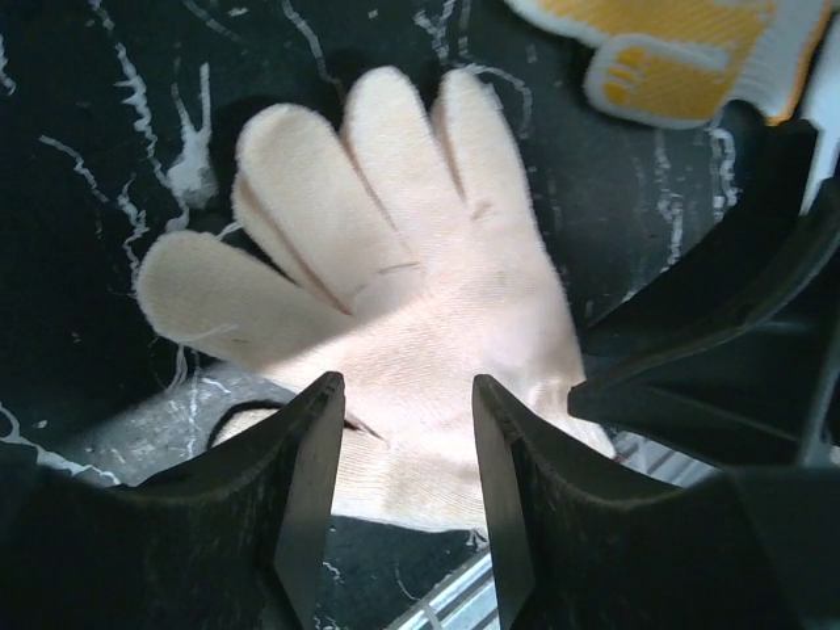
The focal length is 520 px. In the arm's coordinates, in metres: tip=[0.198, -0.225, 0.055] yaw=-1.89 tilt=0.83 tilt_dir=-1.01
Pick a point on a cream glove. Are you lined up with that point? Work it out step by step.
Cream glove: pixel (398, 223)
Spot straight below the gripper: (358, 356)
Error right in the image: about 0.015 m
Error up in the image: about 0.043 m
Image right, in the arm's axes = (cos(yaw), sin(yaw)) = (cos(-1.89), sin(-1.89)) = (-0.314, -0.949)
Image up, in the arm's axes = (-sin(yaw), cos(yaw)) = (0.949, -0.314)
Move = error right * image right + error up * image up = 0.015 * (-0.314, -0.949) + 0.043 * (0.949, -0.314) = (0.036, -0.028) m
New position = tip + move = (0.198, -0.225) + (0.036, -0.028) = (0.234, -0.253) m
Distance to move = sqrt(0.036^2 + (-0.028)^2) = 0.046 m
Lined up (within 0.02 m)? 0.046 >= 0.02, so no
